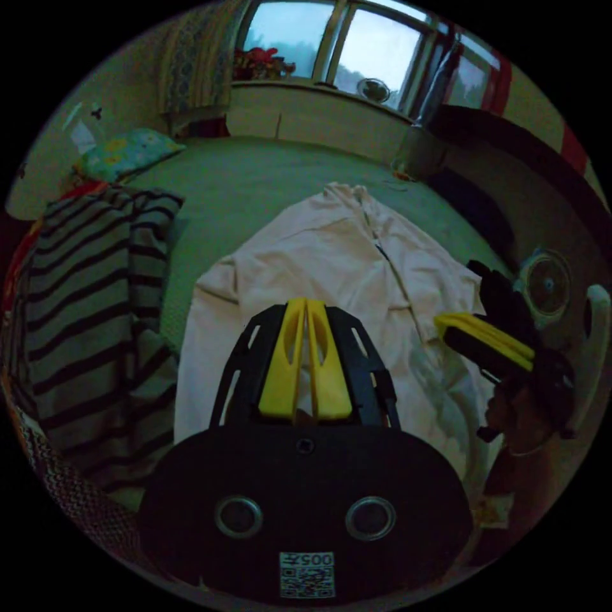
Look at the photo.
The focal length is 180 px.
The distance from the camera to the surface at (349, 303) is 13.4 inches.
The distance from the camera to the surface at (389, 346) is 12.1 inches.
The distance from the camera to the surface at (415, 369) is 11.4 inches.
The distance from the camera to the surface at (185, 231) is 14.2 inches.
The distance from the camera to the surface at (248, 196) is 19.2 inches.
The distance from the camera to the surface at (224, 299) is 10.9 inches.
